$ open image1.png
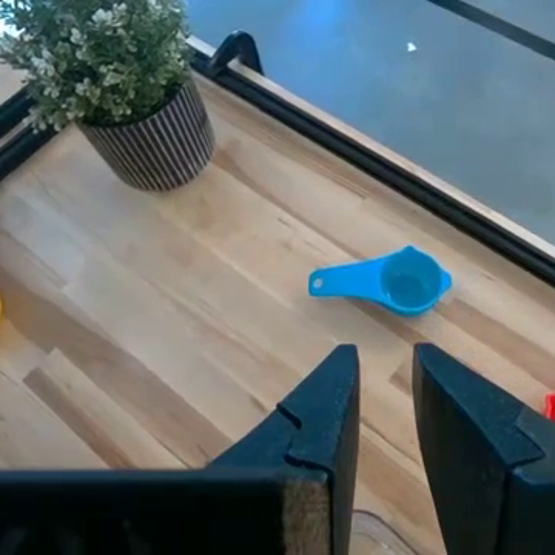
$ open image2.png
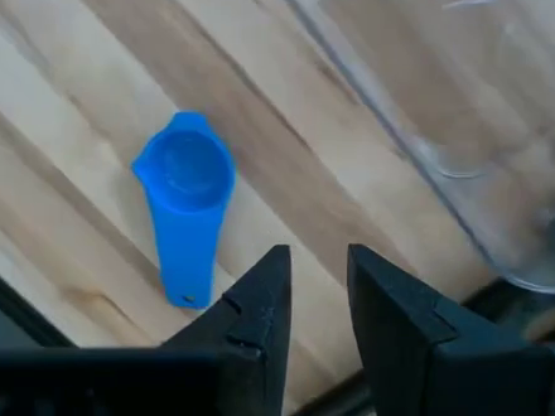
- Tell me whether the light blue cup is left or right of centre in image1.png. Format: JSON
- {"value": "right"}
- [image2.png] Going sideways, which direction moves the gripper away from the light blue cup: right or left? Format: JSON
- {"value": "right"}
